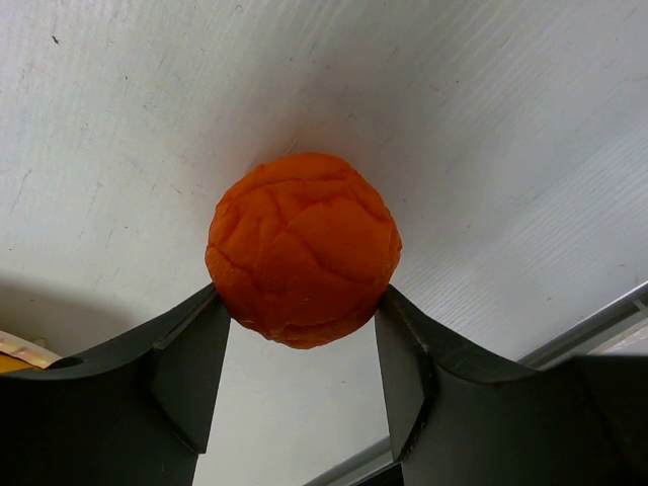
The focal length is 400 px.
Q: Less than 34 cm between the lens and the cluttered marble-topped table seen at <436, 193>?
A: I can't spot any cluttered marble-topped table.
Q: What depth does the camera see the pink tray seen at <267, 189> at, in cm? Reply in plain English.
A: This photo doesn't show any pink tray.
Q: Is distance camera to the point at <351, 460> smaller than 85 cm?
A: Yes.
